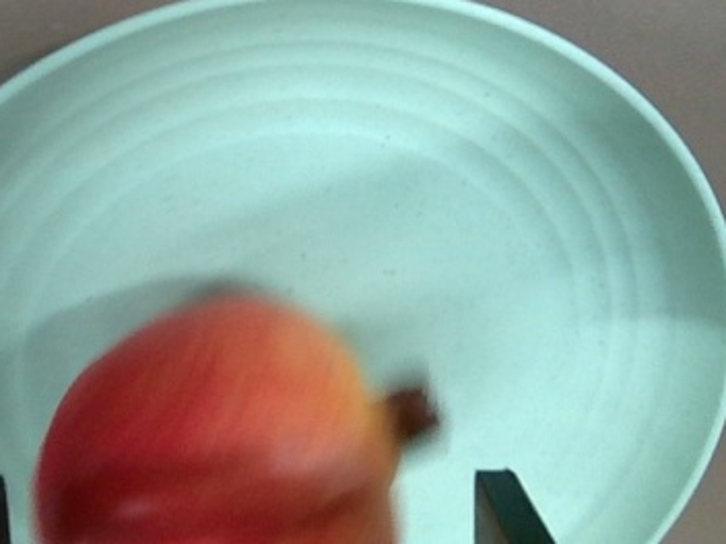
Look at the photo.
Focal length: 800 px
From where the picture was taken, the red-yellow pomegranate at (225, 483) is about 0.156 m away.
Between the spot at pixel (696, 359) and the spot at pixel (205, 229), the one more in the foreground is the spot at pixel (205, 229).
Straight-line distance, the red-yellow pomegranate at (225, 483) to the spot at pixel (696, 359): 0.130 m.
The camera sees the spot at pixel (157, 421) at a depth of 0.158 m.
In the depth comparison of the spot at pixel (364, 227) and the spot at pixel (716, 495), the closer one is the spot at pixel (364, 227).
The spot at pixel (359, 390) sits 0.177 m from the camera.
